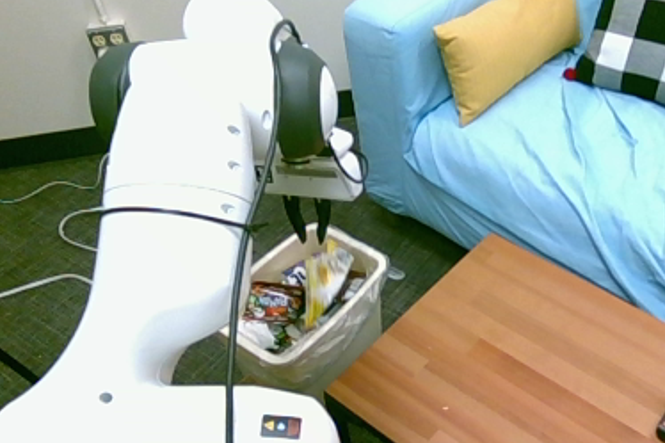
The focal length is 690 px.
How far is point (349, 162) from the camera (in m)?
1.130
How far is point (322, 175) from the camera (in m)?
1.148
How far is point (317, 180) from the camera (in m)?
1.154
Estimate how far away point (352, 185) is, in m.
1.136
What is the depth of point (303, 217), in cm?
121.6
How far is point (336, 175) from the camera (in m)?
1.140
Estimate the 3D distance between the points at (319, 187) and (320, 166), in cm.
4.8
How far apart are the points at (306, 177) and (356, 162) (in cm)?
8.8
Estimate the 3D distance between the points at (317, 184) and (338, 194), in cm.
4.1
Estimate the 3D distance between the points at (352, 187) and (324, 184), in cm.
5.2
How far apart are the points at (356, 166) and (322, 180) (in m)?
0.062
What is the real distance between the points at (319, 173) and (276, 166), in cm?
7.9
